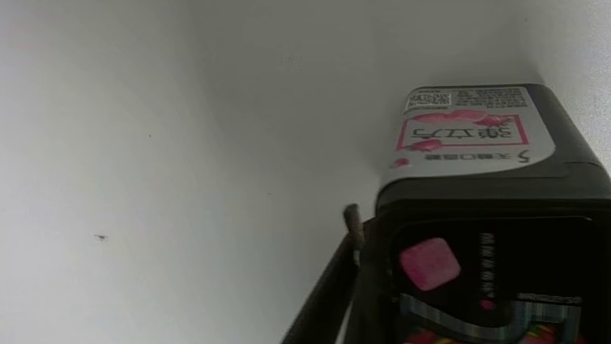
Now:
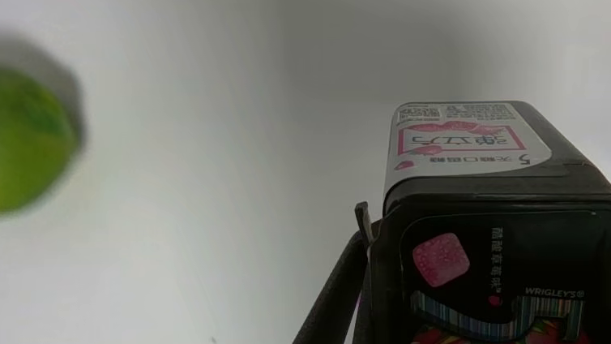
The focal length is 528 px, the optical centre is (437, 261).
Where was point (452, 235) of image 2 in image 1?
moved
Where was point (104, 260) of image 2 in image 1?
out of view
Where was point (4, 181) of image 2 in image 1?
out of view
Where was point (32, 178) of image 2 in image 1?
out of view
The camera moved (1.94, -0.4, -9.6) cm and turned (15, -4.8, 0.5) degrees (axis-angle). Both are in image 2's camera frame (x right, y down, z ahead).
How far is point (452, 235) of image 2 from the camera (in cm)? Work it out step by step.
In image 1: it moved, so can't triangulate
Depth by eye ≈ 9.7 cm
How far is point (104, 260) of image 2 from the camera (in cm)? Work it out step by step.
In image 1: out of view, so can't triangulate
Depth by eye ≈ 27.3 cm
